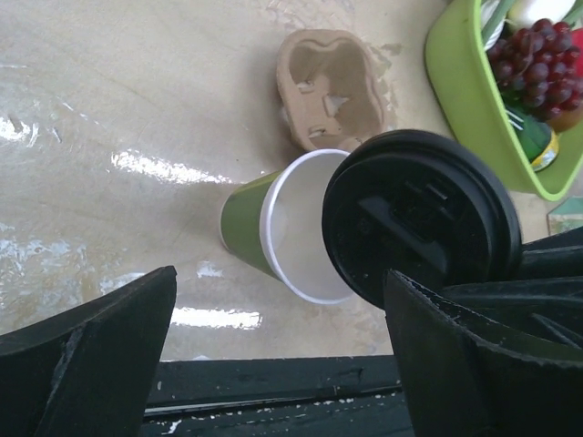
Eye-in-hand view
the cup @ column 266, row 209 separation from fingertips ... 4.5 cm.
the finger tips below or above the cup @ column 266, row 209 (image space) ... Below.
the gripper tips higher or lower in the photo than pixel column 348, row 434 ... Higher.
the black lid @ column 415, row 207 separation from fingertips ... 6.6 cm.
